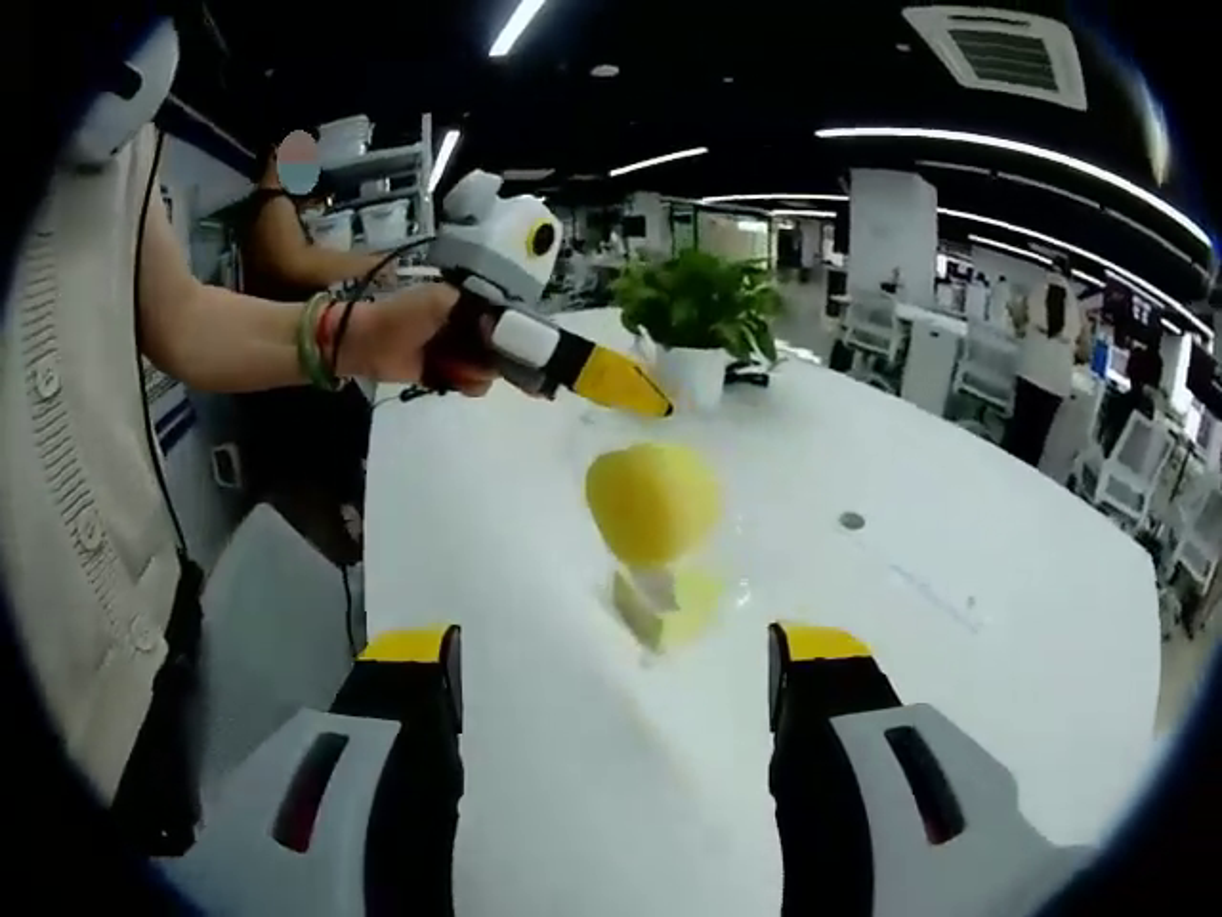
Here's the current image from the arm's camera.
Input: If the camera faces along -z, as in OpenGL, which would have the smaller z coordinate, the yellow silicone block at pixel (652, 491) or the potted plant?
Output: the potted plant
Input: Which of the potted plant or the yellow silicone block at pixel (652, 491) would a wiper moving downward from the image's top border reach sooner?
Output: the potted plant
